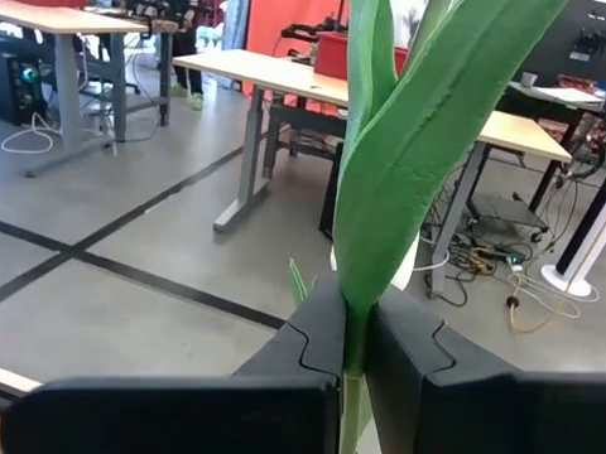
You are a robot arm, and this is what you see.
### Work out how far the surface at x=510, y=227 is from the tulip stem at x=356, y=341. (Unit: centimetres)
323.4 centimetres

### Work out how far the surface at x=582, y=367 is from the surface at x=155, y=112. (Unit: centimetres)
366.9 centimetres

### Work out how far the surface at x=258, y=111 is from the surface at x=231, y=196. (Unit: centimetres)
66.4 centimetres

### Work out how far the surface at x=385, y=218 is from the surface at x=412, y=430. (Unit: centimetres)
3.8 centimetres

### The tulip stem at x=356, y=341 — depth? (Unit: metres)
0.092 metres

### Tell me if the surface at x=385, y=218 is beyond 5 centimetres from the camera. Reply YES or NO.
YES

